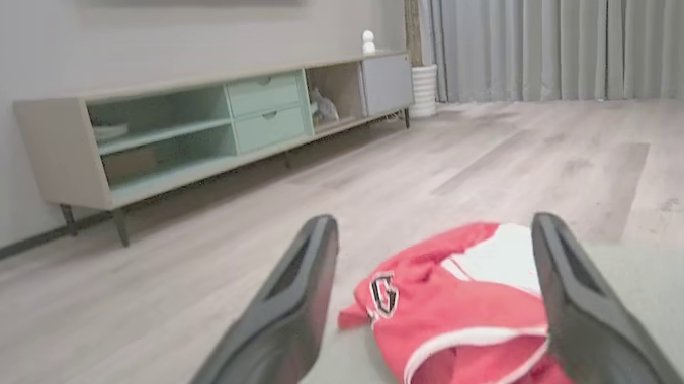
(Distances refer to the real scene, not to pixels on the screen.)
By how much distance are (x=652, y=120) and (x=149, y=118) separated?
2.49m

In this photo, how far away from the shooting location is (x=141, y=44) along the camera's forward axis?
2.14m

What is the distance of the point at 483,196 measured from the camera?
1.74 meters

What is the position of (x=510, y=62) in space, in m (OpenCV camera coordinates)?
(1.286, -1.001, 3.630)

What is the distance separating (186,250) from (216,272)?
23.8cm

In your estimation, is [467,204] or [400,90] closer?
[467,204]

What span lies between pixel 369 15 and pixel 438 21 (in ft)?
2.81

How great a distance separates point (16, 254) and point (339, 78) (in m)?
1.65

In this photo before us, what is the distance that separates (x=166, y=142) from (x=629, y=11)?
296.9 centimetres

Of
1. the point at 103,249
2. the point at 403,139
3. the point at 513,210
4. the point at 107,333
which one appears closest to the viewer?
the point at 107,333

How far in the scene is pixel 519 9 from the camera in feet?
11.45

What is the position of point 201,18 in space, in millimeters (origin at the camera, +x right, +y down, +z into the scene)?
(-610, -775, 2334)

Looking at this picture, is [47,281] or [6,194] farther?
[6,194]

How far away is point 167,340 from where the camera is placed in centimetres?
116.5

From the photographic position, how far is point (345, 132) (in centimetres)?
322.6

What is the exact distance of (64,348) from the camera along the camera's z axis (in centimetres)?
120.7

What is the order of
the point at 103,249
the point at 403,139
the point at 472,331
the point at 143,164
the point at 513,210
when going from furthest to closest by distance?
the point at 403,139 → the point at 143,164 → the point at 103,249 → the point at 513,210 → the point at 472,331

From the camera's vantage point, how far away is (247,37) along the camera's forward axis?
253.1cm

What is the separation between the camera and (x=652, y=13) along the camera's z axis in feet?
9.77

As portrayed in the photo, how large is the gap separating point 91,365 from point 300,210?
89.4 centimetres

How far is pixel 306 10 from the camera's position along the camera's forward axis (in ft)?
9.30

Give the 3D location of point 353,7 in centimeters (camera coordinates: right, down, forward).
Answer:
(8.1, -116.4, 314.4)

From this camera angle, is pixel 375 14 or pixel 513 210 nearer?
pixel 513 210
